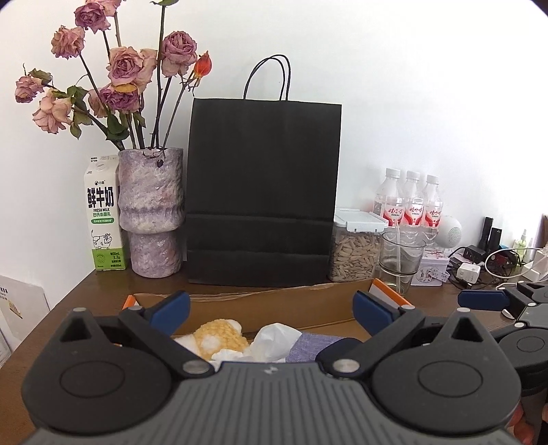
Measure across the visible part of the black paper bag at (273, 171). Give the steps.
Real size ≈ 24.9 cm
Endpoints: (188, 166), (336, 175)
Size in pixels = √((336 - 188)² + (175 - 166)²) = 148 px
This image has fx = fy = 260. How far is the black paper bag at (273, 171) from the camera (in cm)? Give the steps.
Depth = focal length · real size / size in pixels = 260 · 24.9 / 148 = 43.7 cm
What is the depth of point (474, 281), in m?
0.46
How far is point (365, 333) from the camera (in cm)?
32.9
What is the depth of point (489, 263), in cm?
53.4
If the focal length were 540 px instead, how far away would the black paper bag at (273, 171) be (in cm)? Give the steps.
Depth = focal length · real size / size in pixels = 540 · 24.9 / 148 = 90.9 cm
